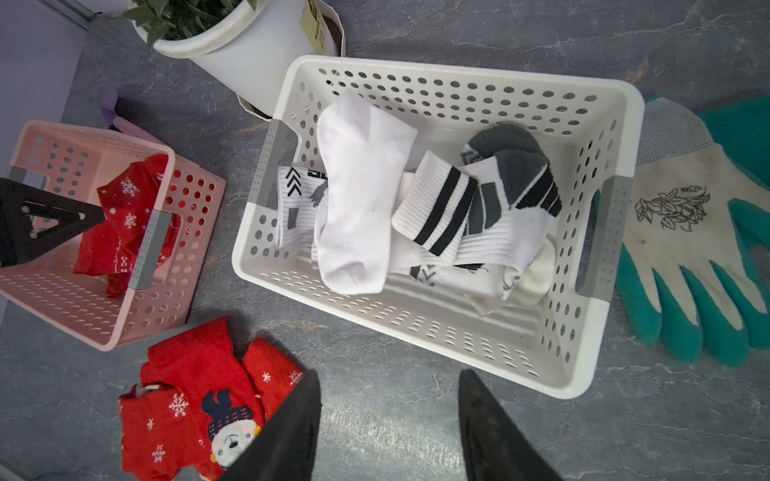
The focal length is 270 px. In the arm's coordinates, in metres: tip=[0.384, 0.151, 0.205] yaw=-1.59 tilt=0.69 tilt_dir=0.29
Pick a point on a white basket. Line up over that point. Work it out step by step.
White basket: at (458, 346)
Spot straight below the gripper: (425, 334)
Error right in the picture ≈ 0.024 m
Error up in the picture ≈ -0.008 m
Picture right, in the arm's axes = (cos(yaw), sin(yaw)) = (cos(-1.59), sin(-1.59)) = (-0.019, -1.000)
Picture up, in the arm's axes = (-sin(yaw), cos(yaw)) = (1.000, -0.019)
Move = error right × picture right + error up × picture up = 0.024 × (-0.019, -1.000) + (-0.008) × (1.000, -0.019) = (-0.008, -0.024) m
New position = tip + move = (0.384, 0.151) + (-0.008, -0.024) = (0.376, 0.127) m
Distance to move = √((-0.008)² + (-0.024)²) = 0.025 m
Lined up before moving (within 0.02 m)? 0.025 ≥ 0.02, so no
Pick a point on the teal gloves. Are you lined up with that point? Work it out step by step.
Teal gloves: at (687, 233)
Spot straight below the gripper: (425, 334)
Error right in the picture ≈ 0.204 m
Error up in the picture ≈ 0.073 m
Picture right, in the arm's axes = (cos(yaw), sin(yaw)) = (cos(-1.59), sin(-1.59)) = (-0.019, -1.000)
Picture up, in the arm's axes = (-sin(yaw), cos(yaw)) = (1.000, -0.019)
Move = error right × picture right + error up × picture up = 0.204 × (-0.019, -1.000) + 0.073 × (1.000, -0.019) = (0.069, -0.205) m
New position = tip + move = (0.384, 0.151) + (0.069, -0.205) = (0.453, -0.054) m
Distance to move = √(0.069² + (-0.205)²) = 0.216 m
Lined up (within 0.02 m)? 0.216 ≥ 0.02, so no
